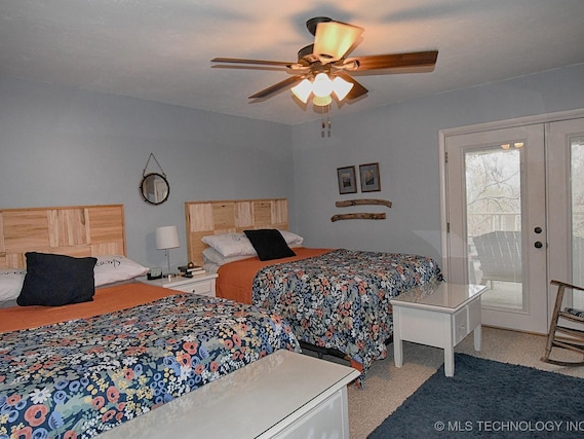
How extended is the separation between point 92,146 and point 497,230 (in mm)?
3884

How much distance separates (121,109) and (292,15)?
2184 millimetres

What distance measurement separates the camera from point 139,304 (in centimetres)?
255

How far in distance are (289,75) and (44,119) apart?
204cm

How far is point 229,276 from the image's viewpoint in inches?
148

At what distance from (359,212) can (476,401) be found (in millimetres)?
2707

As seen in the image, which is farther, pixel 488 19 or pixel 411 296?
pixel 411 296

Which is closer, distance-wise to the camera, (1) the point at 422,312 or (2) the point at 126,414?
(2) the point at 126,414

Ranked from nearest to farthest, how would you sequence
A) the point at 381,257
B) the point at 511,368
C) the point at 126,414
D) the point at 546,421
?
the point at 126,414 < the point at 546,421 < the point at 511,368 < the point at 381,257

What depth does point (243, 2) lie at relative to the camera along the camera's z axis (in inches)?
82.6

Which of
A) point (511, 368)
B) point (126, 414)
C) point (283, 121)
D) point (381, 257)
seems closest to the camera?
point (126, 414)

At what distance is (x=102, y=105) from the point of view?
3.61m

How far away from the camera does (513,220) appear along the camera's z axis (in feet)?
12.6

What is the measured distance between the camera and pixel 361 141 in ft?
15.8

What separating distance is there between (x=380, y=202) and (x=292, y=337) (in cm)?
281

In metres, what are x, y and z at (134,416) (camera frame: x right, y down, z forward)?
(-0.61, 0.76, 1.55)

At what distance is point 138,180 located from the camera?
12.7ft

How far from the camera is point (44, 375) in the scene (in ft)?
4.89

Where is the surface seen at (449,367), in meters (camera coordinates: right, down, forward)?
(1.13, 1.06, 2.87)

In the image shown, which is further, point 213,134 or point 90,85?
point 213,134

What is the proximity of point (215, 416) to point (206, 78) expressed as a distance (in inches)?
106

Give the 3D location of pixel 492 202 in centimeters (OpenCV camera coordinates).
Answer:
(198, -17, 395)

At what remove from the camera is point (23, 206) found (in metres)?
3.15
